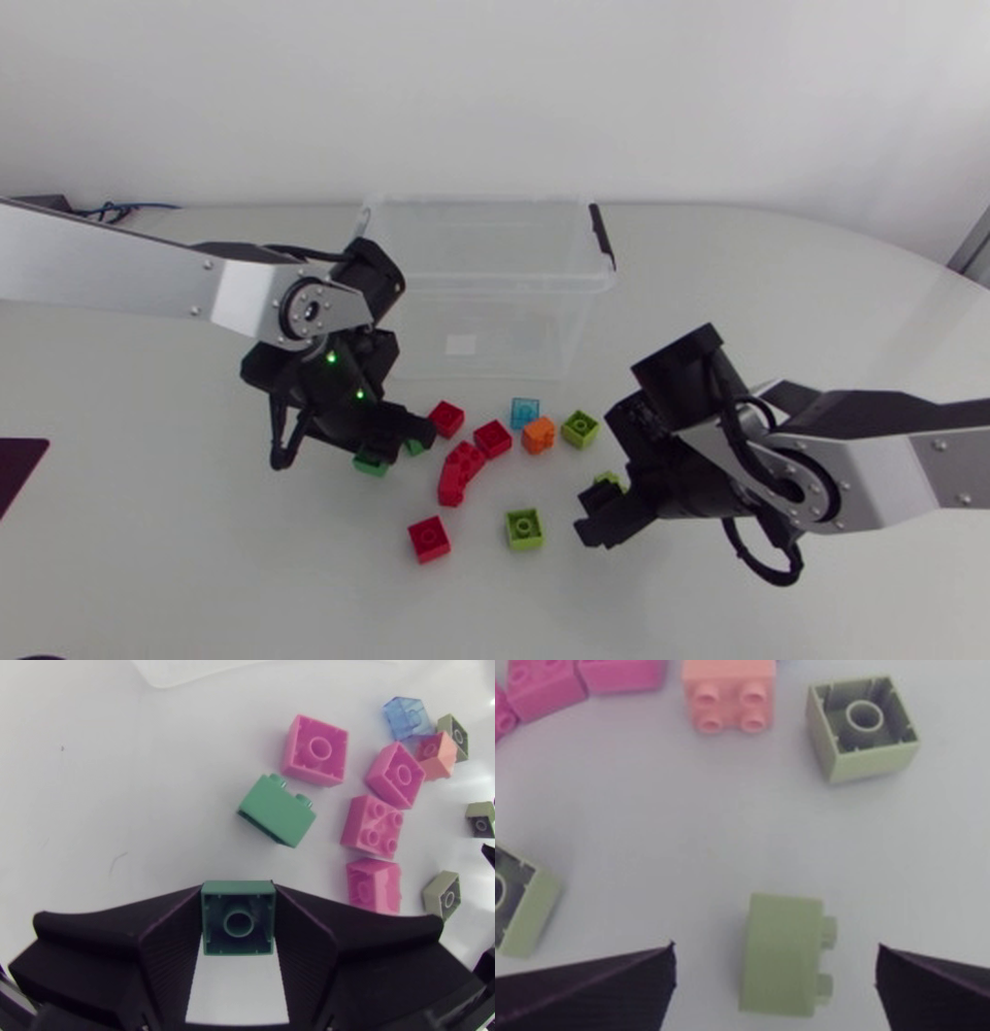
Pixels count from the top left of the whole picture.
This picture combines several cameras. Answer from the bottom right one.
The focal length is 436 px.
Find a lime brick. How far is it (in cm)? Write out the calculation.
Position in the image: (792, 934)
Opposite edges: (783, 1016), (794, 898)
Apparent span = √((794 - 783)² + (1016 - 898)²) = 119 px
Real span ≈ 3.1 cm
Distance = focal length · real span / apparent span = 436 · 3.1 / 119 = 11.4 cm
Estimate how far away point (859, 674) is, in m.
0.17
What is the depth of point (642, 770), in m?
0.16
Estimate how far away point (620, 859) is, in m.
0.14
